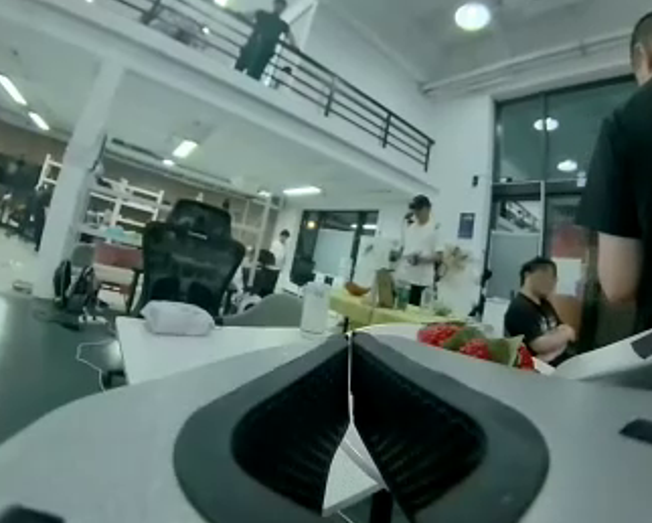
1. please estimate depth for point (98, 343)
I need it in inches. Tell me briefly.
In this image, the depth of point (98, 343) is roughly 85.6 in.
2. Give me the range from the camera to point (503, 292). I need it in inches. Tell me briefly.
From the viewpoint of this photo, point (503, 292) is 195.0 in away.
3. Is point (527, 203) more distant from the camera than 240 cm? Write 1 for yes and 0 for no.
1
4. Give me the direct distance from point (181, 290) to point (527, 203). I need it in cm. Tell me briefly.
The segment joining point (181, 290) and point (527, 203) has a length of 545.4 cm.
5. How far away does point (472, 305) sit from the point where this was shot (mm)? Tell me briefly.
Point (472, 305) has a depth from the camera of 4914 mm.
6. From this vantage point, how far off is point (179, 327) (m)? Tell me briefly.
The z-distance from the camera to point (179, 327) is 0.804 m.
